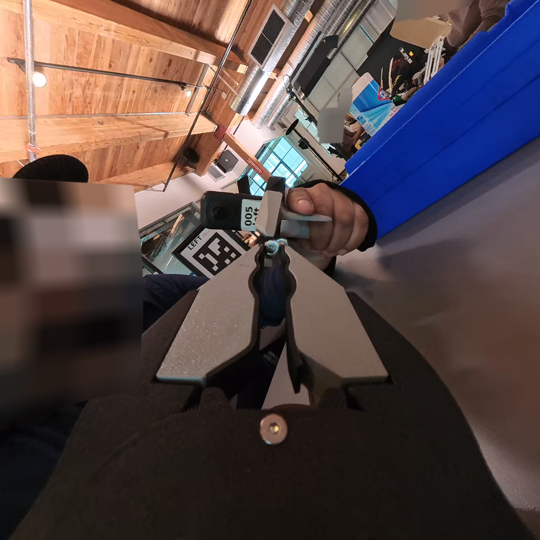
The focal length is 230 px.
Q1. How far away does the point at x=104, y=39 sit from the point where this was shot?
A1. 244.8 cm

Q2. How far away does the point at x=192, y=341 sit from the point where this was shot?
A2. 7.4 cm

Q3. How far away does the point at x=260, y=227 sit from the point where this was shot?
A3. 15.8 cm

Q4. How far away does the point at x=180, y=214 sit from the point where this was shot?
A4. 494.5 cm

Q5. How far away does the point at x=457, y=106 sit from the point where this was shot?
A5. 22.9 cm

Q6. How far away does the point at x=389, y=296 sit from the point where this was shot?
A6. 23.4 cm

